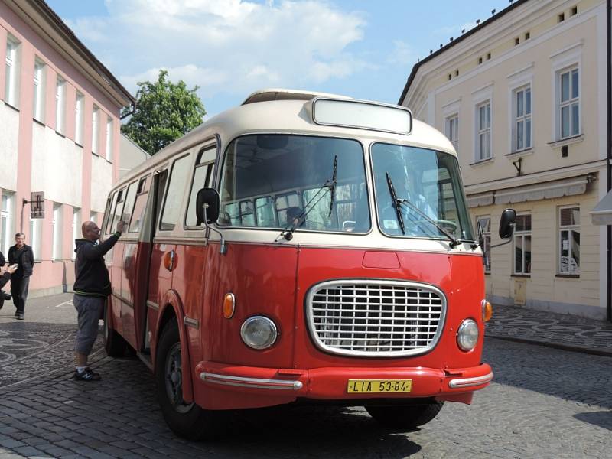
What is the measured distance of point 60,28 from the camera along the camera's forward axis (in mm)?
24406

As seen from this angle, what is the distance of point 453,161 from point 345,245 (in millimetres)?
1623

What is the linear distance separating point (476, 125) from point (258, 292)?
75.7 ft

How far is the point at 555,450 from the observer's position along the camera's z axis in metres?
6.33

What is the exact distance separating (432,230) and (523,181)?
18532 mm

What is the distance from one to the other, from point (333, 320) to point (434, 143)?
1.98m

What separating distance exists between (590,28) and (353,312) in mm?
17527

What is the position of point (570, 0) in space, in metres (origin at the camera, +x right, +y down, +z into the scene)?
(7.23, -6.27, 21.53)

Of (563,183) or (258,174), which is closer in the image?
(258,174)

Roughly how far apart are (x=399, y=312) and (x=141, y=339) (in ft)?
11.3

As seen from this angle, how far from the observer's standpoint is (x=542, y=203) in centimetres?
2286

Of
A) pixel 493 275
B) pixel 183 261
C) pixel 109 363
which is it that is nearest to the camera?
pixel 183 261

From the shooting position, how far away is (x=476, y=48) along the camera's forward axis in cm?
2709

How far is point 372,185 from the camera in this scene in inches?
241

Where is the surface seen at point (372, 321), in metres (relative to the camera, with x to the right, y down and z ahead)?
(0.48, 0.66, 5.66)

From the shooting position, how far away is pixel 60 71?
86.6ft

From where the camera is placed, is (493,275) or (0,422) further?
(493,275)

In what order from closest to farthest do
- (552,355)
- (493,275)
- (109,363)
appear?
(109,363) < (552,355) < (493,275)

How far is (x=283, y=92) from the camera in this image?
23.4 ft

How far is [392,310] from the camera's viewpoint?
5.71 metres

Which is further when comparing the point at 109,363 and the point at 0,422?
the point at 109,363

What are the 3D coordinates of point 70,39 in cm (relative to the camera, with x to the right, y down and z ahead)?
(-766, -619, 2564)

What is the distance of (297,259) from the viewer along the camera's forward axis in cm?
565
